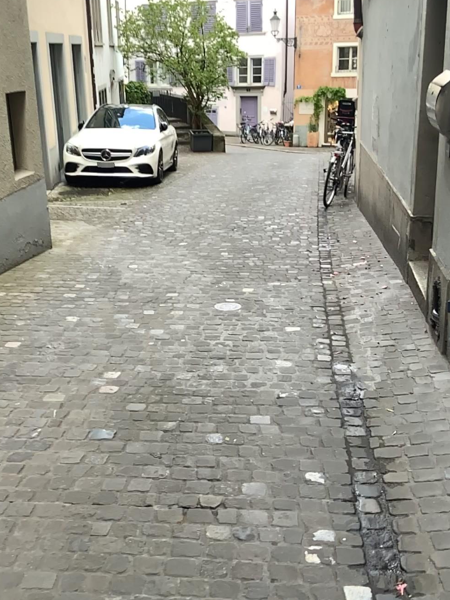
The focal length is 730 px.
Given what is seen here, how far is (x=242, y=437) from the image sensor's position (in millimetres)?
3240

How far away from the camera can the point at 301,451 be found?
312 centimetres

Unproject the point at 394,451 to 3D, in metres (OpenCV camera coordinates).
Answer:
(0.70, 0.62, 3.06)

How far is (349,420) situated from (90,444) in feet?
3.89

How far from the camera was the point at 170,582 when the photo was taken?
2.28 m

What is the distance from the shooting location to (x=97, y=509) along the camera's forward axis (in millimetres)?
2667

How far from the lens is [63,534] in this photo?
2.52 metres

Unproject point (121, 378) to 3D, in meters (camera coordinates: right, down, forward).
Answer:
(-0.55, 0.42, 3.87)

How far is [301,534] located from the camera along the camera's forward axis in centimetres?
254

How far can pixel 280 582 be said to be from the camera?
2295 mm

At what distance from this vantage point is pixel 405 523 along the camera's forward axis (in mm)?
2566

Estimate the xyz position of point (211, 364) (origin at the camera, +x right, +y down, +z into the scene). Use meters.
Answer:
(-0.07, 0.36, 4.06)

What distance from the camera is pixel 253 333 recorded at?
180 inches
